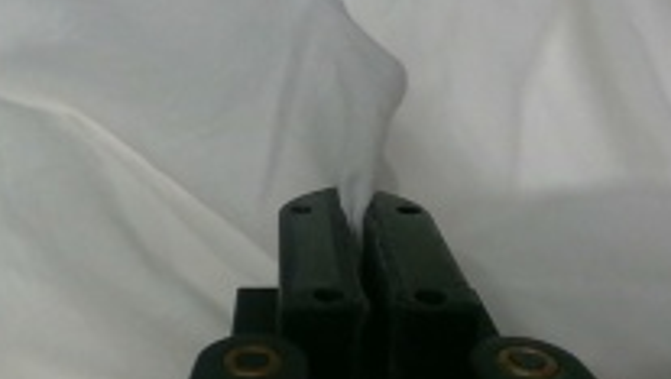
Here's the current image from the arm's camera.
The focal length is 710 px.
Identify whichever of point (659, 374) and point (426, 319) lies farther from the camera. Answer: point (659, 374)
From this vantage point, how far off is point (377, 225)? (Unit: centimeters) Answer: 9.9 cm
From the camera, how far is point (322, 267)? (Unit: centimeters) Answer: 8.7 cm
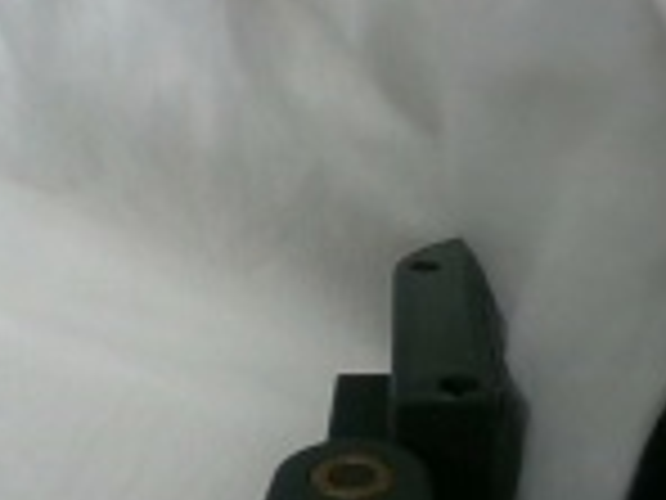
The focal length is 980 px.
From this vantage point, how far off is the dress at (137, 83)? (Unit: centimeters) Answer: 12.1 cm
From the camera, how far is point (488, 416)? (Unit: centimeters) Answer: 7.6 cm
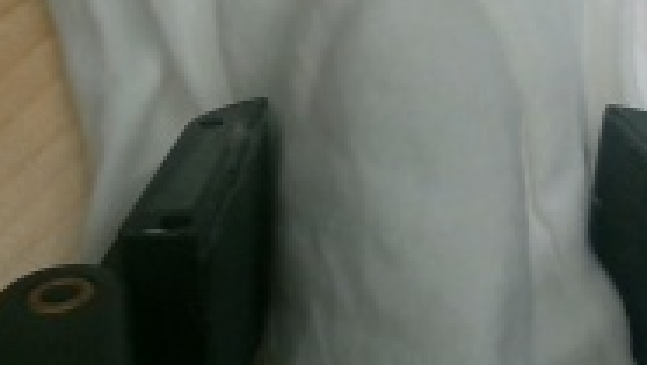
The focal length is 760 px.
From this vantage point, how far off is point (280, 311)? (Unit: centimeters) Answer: 9.1 cm
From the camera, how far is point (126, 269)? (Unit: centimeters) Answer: 7.3 cm
